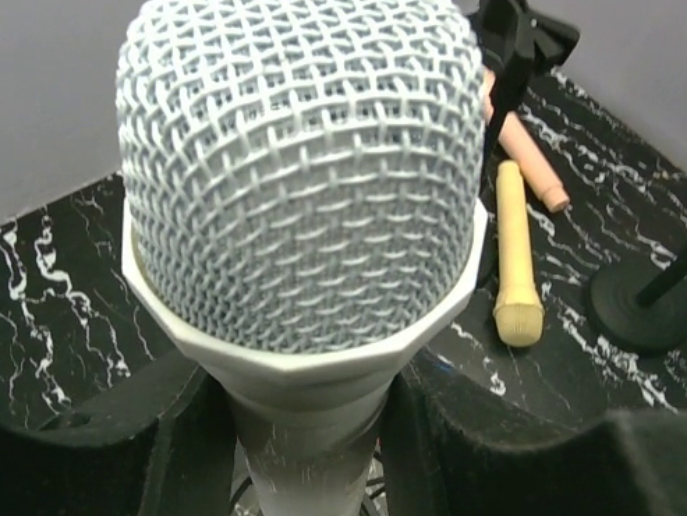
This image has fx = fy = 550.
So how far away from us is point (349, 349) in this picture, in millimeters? It's about 71 millimeters away.
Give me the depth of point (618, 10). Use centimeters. The camera is 71.1 centimeters from point (618, 10).
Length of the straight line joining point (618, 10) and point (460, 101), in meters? I get 0.791 meters.
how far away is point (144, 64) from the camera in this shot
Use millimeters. Its depth is about 60 millimeters.
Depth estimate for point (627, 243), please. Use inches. About 25.6 inches.
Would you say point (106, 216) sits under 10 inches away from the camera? Nope.
